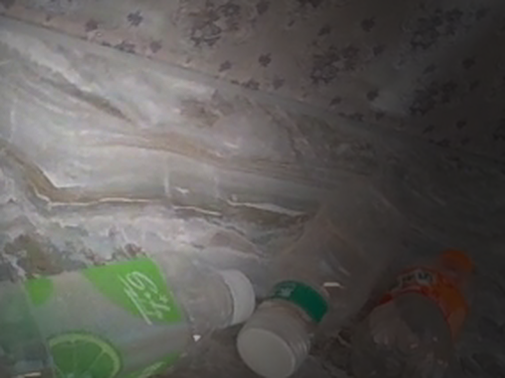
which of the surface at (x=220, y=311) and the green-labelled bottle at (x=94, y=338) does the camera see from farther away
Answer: The surface at (x=220, y=311).
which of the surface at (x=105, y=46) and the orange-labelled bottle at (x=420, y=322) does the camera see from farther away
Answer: The surface at (x=105, y=46).
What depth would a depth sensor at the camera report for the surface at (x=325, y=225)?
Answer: Roughly 45.8 cm.
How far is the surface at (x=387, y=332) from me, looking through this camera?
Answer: Roughly 42.9 cm.
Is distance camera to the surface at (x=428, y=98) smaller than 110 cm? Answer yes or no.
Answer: Yes.
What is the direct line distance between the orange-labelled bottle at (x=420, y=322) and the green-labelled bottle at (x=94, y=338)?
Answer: Roughly 21.3 cm.
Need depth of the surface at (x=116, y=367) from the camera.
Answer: Roughly 31.9 cm.
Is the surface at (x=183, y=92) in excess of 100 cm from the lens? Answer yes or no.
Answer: No.
